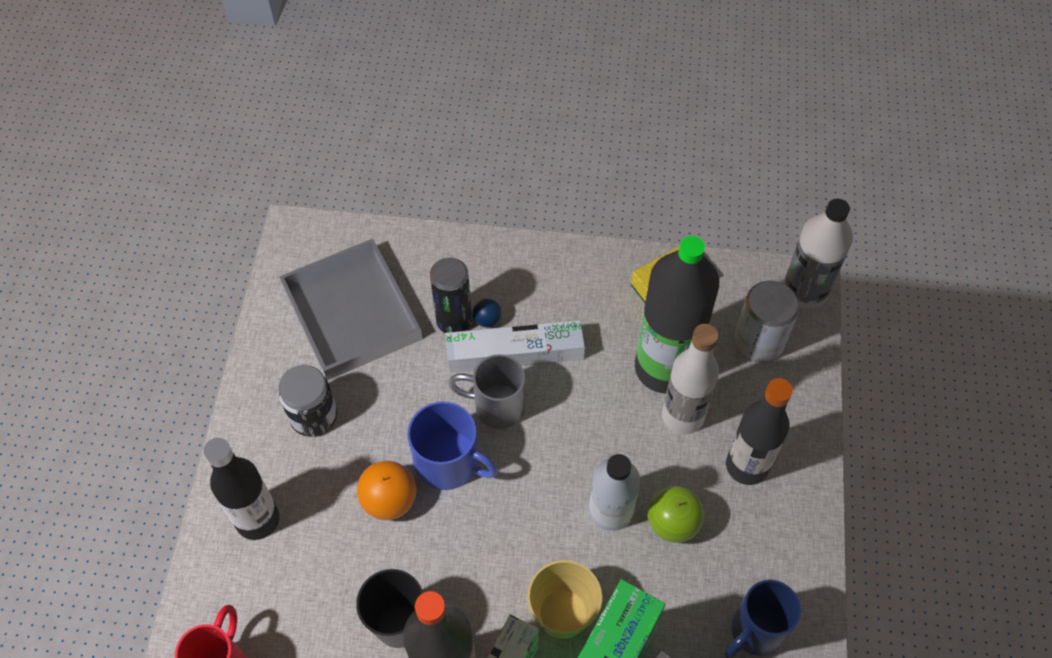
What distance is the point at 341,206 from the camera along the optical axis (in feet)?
9.46

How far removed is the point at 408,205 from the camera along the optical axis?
288.5 centimetres

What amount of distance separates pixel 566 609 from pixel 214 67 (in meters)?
2.15

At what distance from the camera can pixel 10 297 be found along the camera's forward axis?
275.3 cm

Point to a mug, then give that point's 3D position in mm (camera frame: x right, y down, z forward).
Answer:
[211, 639], at (-385, 380, 1410)

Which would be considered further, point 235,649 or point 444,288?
point 444,288

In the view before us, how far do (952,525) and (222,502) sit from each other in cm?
168.3

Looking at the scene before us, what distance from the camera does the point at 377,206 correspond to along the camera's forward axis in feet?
9.46

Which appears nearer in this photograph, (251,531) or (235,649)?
(235,649)

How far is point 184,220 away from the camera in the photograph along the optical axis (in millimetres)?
2863

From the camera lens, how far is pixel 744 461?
1504mm

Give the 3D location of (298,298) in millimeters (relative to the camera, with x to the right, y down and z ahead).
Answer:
(-336, -46, 1704)

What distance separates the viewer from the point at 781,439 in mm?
1443

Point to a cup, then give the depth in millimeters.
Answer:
(388, 604), 1468 millimeters

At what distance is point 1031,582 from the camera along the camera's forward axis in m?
2.41

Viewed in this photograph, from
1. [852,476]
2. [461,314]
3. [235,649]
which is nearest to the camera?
[235,649]

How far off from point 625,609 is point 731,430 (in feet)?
1.30

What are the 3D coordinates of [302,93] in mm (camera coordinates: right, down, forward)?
(-594, -627, 3064)

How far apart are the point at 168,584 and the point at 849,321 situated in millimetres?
1771
